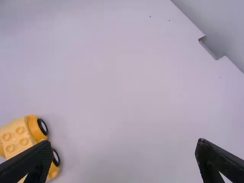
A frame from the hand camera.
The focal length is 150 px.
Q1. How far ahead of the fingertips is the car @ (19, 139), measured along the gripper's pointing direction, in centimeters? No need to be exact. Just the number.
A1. 8

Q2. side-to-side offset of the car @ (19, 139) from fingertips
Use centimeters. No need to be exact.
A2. 14 to the left

